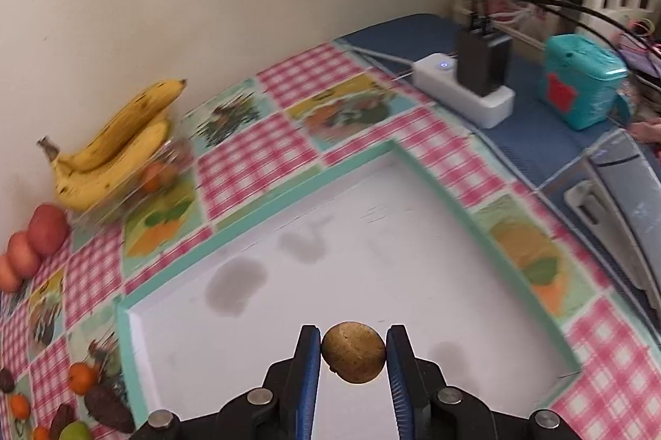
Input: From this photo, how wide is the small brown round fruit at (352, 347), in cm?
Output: I'd say 2.5 centimetres.
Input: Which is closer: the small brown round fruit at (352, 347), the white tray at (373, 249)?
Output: It's the small brown round fruit.
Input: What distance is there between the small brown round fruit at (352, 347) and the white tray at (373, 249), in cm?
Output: The distance is about 13.9 centimetres.
